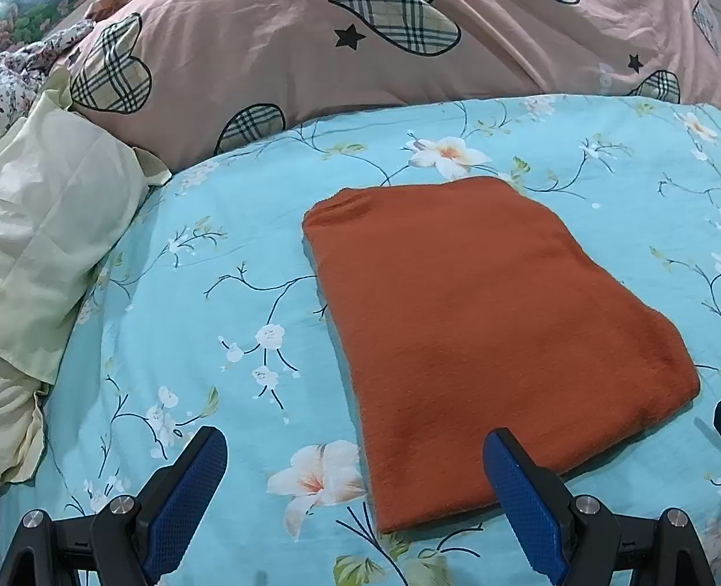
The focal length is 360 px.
Estimate how far the bedsheet at column 223, row 303 lies from the point at column 314, row 50 in the physical scene. Use cm.
~41.2 centimetres

distance from camera to the bedsheet at column 223, row 303 (cm)?
~34.6 centimetres

How far is the point at column 528, row 391 located from the point at column 496, row 242 (cm)?
~13.9 centimetres

I'd like the distance from the camera to the point at column 270, row 522. Use cm.
~18.6 centimetres

